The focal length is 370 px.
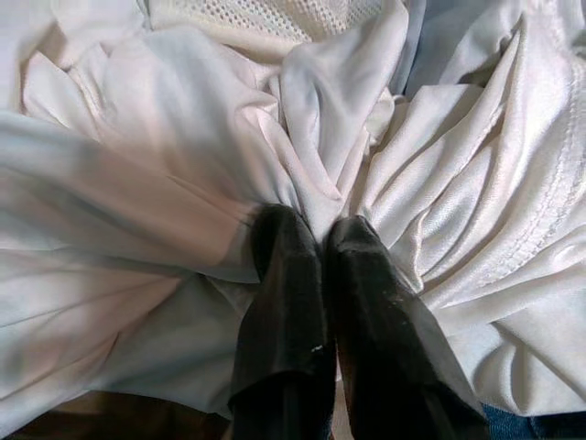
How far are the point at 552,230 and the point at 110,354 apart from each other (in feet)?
0.40

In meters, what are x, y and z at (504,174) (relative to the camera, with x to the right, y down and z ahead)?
(0.056, -0.011, 0.098)

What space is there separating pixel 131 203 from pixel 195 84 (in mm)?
39

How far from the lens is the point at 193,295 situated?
0.348 feet

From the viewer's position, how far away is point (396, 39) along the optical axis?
11.1cm

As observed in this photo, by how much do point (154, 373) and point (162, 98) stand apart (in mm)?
76

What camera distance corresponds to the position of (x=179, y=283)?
4.13 inches

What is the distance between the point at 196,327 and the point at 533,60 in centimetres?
11.9

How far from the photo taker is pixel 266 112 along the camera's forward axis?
10.4 centimetres

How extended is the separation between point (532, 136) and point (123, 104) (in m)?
0.12

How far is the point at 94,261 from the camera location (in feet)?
0.33

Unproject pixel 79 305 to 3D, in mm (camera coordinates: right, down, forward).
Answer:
(-56, 23, 96)

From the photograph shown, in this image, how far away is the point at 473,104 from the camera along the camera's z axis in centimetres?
11.0

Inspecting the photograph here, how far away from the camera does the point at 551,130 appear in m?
0.10

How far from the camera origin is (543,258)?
0.10 meters

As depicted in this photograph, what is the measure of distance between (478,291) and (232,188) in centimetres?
7.1

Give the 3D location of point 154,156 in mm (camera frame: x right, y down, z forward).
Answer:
(-39, -16, 104)

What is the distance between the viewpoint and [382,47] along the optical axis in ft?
0.35
